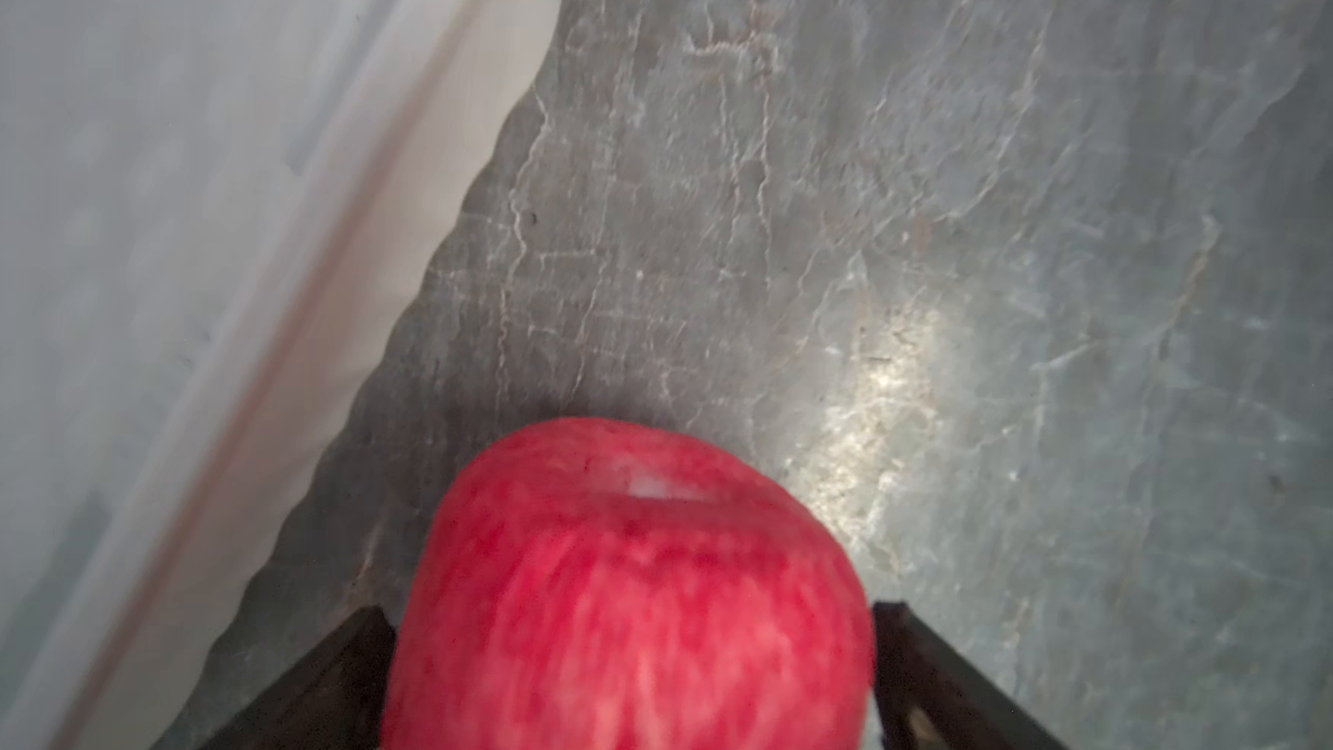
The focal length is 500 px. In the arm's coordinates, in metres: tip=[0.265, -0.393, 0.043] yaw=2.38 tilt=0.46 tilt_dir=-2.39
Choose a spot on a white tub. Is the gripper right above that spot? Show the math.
White tub: pixel (203, 102)
Spot straight below the gripper: (617, 573)
Error right in the picture ~ -0.091 m
Error up in the picture ~ 0.101 m
Picture right, in the arm's axes = (cos(yaw), sin(yaw)) = (cos(2.38), sin(2.38)) = (-0.724, 0.690)
Picture up, in the arm's axes = (-sin(yaw), cos(yaw)) = (-0.690, -0.724)
Move = error right * picture right + error up * picture up = -0.091 * (-0.724, 0.690) + 0.101 * (-0.690, -0.724) = (-0.004, -0.136) m
New position = tip + move = (0.265, -0.393) + (-0.004, -0.136) = (0.261, -0.529) m
Length of the move = sqrt((-0.004)**2 + (-0.136)**2) = 0.136 m
Lined up (within 0.02 m)? 0.136 >= 0.02, so no
